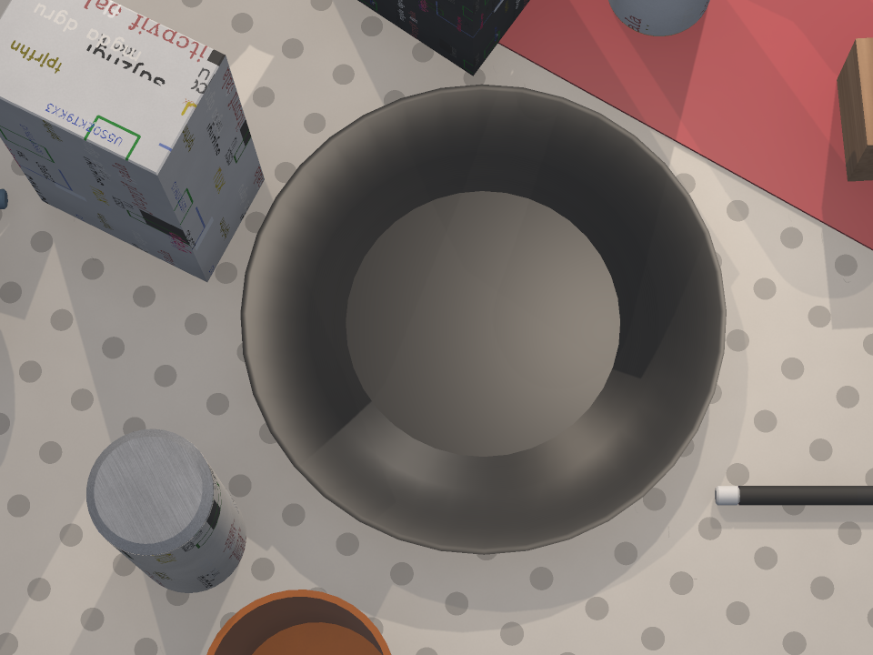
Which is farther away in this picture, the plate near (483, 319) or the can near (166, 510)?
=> The plate is more distant.
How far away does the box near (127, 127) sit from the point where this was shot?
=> Maybe 33.8 in.
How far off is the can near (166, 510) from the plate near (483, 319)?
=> Straight line: 8.6 in.
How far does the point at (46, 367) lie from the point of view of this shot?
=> Depth: 39.5 in.
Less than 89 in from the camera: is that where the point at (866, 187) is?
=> Yes
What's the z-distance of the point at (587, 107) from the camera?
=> 40.6 in from the camera.
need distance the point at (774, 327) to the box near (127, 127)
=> My estimate is 13.3 in.
